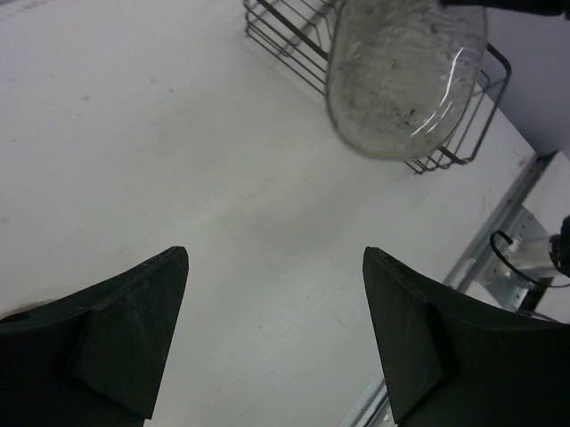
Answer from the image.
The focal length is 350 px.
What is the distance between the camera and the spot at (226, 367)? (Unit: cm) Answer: 41.4
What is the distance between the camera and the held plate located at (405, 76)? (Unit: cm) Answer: 28.1
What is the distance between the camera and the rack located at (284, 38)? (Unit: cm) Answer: 56.9
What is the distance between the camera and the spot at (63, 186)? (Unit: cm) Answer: 40.7
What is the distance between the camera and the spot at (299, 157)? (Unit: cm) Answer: 52.2
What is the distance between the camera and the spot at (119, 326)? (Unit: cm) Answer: 9.0
